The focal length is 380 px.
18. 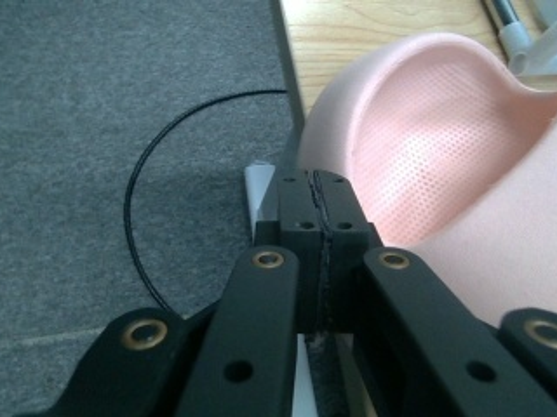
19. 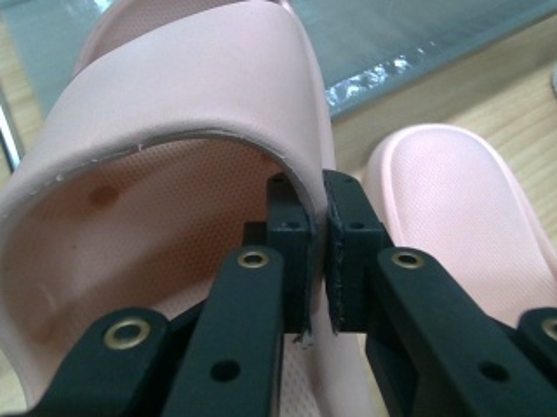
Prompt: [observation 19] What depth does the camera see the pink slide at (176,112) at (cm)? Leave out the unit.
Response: 8.9

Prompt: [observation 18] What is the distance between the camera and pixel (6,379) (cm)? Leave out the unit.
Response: 64.3

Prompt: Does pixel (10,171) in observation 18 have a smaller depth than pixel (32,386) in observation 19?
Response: No

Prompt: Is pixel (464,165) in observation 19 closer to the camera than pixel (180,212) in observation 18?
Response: Yes

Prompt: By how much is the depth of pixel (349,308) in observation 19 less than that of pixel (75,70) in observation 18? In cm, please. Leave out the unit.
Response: 78.0

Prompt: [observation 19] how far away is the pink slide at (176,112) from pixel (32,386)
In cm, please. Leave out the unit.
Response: 8.5

